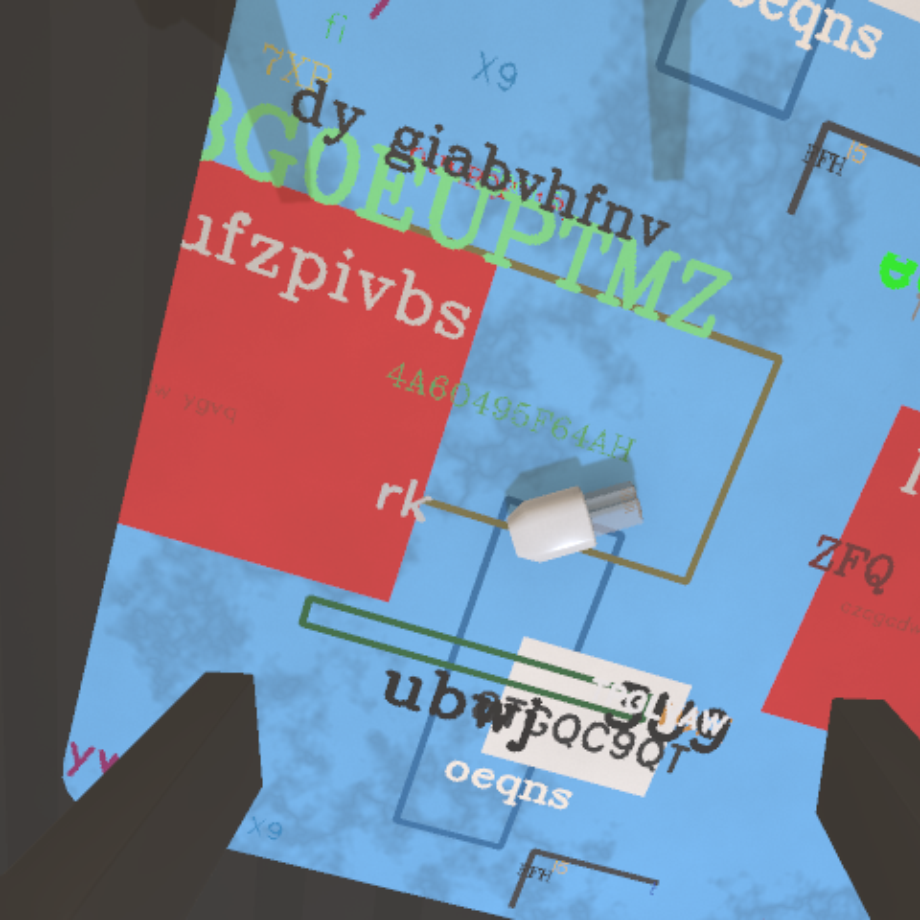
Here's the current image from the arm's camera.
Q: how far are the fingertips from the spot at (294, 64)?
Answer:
approx. 17.7 centimeters
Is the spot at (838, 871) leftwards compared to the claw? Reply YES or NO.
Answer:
NO
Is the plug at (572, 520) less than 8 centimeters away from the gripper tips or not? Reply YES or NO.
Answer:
NO
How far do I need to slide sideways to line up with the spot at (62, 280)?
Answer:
left 13.3 centimeters
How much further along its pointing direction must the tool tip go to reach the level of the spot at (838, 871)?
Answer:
approx. 12.1 centimeters
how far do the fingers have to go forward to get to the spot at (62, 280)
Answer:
approx. 10.4 centimeters
